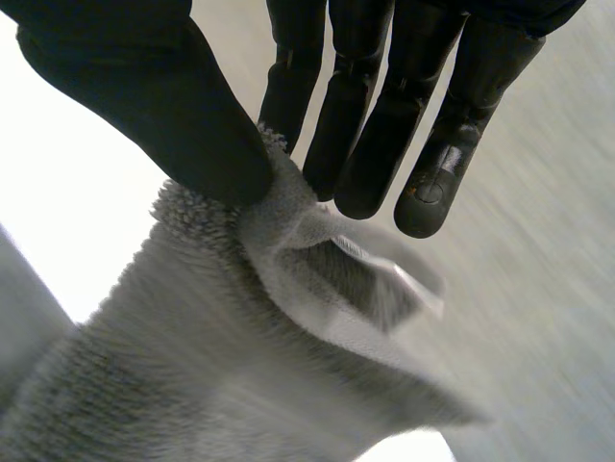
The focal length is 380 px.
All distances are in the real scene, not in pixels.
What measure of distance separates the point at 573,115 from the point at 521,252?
0.675 feet

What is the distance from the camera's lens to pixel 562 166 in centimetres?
53.6

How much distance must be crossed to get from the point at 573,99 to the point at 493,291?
29.6 cm

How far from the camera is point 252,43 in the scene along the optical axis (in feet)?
2.09

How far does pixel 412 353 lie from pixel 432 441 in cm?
13.3

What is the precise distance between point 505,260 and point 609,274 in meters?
0.14

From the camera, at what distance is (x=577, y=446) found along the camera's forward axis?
58.7cm

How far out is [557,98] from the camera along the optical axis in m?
0.53

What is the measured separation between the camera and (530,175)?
549 mm

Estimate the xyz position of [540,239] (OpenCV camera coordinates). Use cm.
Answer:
(35.2, 1.7, 55.9)

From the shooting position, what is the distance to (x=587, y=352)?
0.56 meters

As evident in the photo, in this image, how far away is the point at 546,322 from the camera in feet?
1.88

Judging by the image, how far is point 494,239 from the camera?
577mm

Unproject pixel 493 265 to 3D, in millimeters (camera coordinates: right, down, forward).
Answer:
(293, 58, 583)
